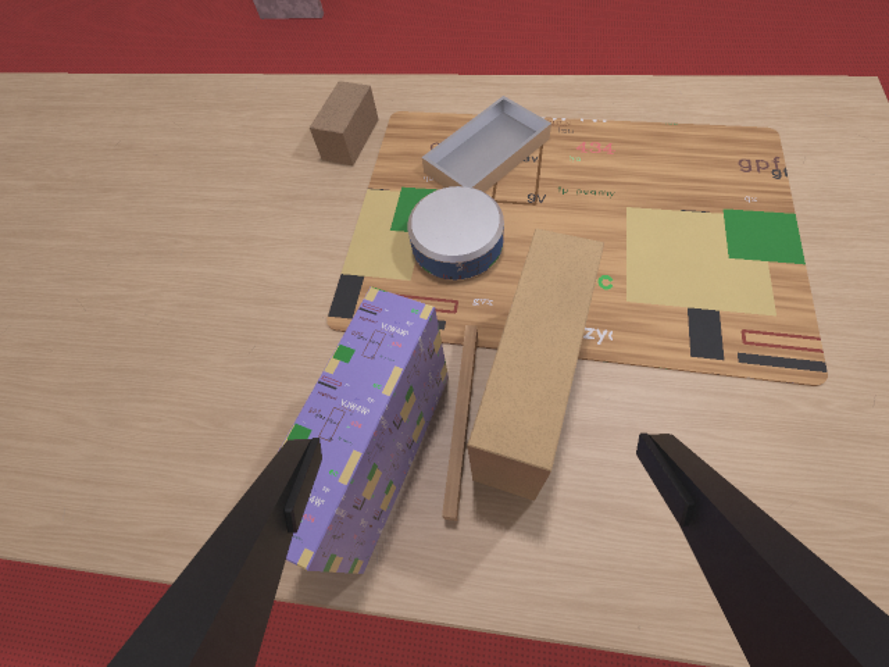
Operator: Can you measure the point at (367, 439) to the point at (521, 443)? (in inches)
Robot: about 3.2 in
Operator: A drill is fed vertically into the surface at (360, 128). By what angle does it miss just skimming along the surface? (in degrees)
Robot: about 0°
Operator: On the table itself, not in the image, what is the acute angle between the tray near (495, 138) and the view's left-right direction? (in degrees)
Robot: about 44°
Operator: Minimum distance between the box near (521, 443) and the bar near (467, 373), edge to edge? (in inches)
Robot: about 0.3 in
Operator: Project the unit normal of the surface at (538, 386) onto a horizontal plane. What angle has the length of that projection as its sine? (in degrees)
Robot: about 0°
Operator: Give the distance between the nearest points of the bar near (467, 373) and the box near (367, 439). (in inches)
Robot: about 0.4 in
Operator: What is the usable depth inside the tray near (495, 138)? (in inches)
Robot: about 0.6 in
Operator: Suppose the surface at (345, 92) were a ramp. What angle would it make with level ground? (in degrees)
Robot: about 0°
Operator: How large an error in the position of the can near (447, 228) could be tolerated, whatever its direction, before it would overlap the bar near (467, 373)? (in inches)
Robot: about 2.1 in
